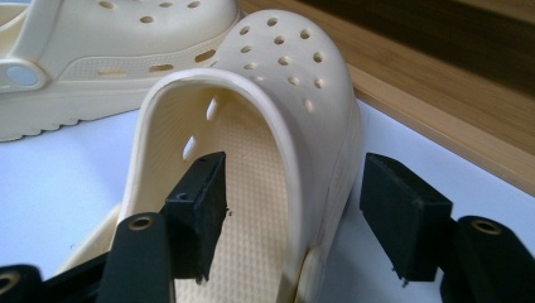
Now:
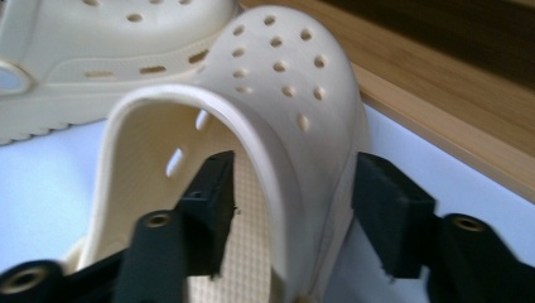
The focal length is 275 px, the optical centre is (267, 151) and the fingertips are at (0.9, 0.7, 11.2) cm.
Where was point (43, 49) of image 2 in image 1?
[61, 48]
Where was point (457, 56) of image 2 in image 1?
[437, 56]
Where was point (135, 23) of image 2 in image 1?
[147, 24]
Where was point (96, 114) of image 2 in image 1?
[106, 110]
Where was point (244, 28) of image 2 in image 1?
[249, 28]
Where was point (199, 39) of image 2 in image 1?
[206, 40]
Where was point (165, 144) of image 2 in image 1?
[183, 129]
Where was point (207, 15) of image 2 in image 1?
[213, 18]
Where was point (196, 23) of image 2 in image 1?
[203, 24]
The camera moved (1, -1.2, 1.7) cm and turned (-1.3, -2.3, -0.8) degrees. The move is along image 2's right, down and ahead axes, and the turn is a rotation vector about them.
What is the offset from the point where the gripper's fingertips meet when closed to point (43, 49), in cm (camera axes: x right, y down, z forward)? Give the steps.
In image 1: (61, 48)
Lens distortion: small
Corrected for the turn = (61, 48) rotated by (1.3, 2.3, 0.8) degrees = (77, 41)
Parallax in x = 77 − 43 = 34 px
Pixels from centre = 77 − 267 = -190 px
Depth = (focal length × move right − pixels from centre × move ahead) / parallax = (275 × 1 − (-190) × 1.7) / 34 = (275 − (-323)) / 34 = 598 / 34 = 17.6 cm
Right of the camera = (x − centre x) × depth / focal length = (43 − 267) × 17.6 / 275 = -14.3 cm
Down from the camera = (y − centre y) × depth / focal length = (49 − 151) × 17.6 / 275 = -6.5 cm
Offset = (right, down, depth) − fingertips = (-14.3, -6.5, 17.6) − (0.9, 0.7, 11.2) = (-15.2, -7.2, 6.4) cm
If I closed now, would that point be between the fingertips? no
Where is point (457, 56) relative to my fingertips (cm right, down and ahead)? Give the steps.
In image 1: (437, 56)
Lens distortion: small
Corrected for the turn = (437, 56) rotated by (1.3, 2.3, 0.8) degrees = (456, 49)
Parallax in y = 49 − 56 = -7 px, too small to triangulate
Depth by eye ≈ 20.7 cm
Right of the camera ≈ 14.5 cm
Down from the camera ≈ -7.2 cm
Offset = (right, down, depth) − fingertips = (14.5, -7.2, 20.7) − (0.9, 0.7, 11.2) = (13.6, -7.9, 9.5) cm
If I closed now, would that point be between the fingertips? no
